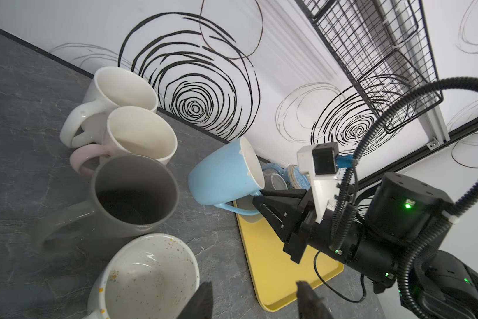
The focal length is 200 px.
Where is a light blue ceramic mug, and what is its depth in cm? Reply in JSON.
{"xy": [222, 179], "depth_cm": 27.5}
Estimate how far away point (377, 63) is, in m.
0.416
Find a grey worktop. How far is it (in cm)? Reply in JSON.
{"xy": [22, 91], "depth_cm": 27.1}
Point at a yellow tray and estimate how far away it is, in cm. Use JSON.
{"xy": [274, 267], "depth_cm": 42.7}
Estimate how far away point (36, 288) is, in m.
0.199
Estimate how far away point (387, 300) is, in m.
0.717
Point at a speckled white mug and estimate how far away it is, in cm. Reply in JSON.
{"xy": [147, 288], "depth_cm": 25.8}
